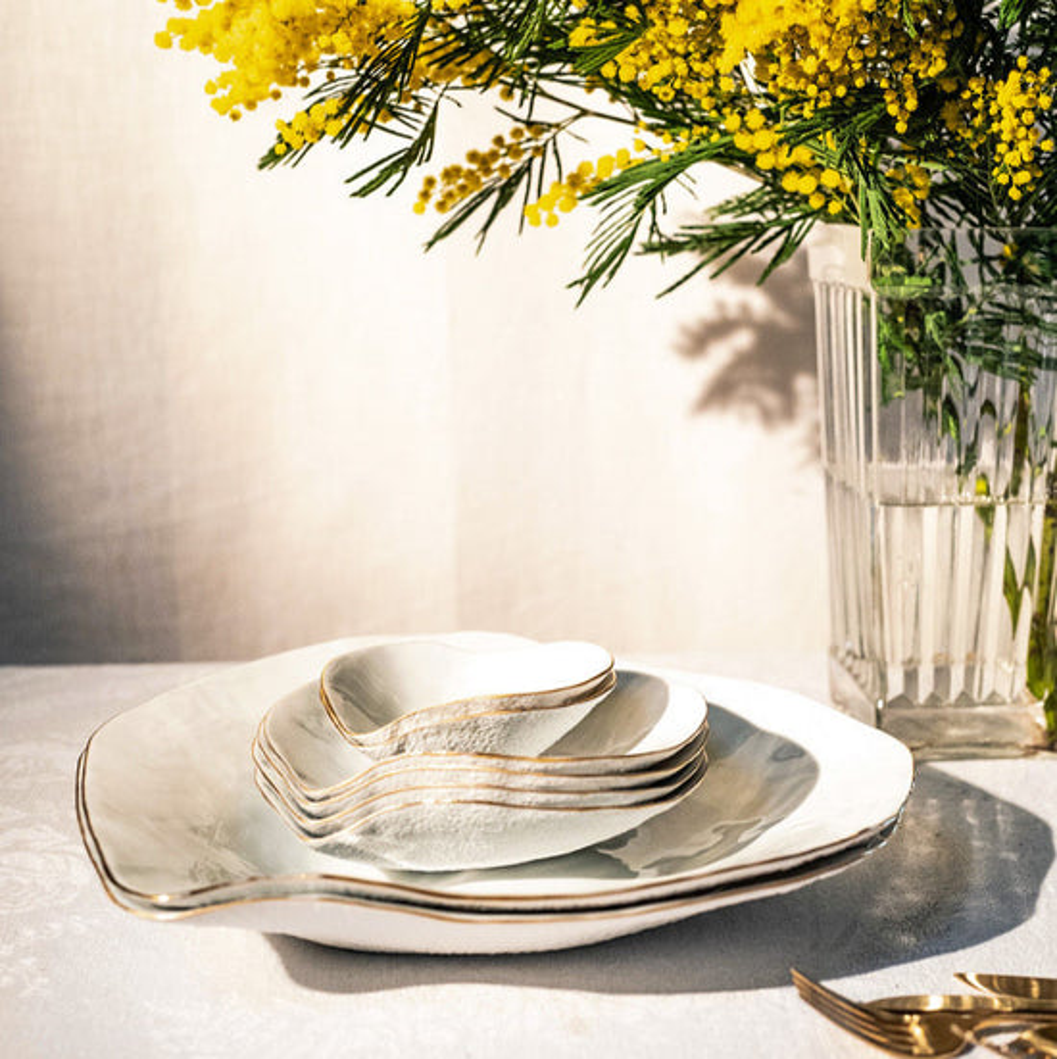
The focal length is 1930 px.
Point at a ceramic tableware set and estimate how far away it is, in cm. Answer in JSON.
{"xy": [475, 794], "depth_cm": 66.5}
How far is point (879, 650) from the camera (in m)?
0.874
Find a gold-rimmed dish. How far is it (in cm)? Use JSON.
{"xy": [665, 860], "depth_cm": 71.2}
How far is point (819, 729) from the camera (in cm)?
77.3
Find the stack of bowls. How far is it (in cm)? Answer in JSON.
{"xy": [477, 752], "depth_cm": 68.8}
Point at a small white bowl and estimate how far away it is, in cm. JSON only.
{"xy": [462, 773], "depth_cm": 66.7}
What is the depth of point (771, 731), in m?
0.783
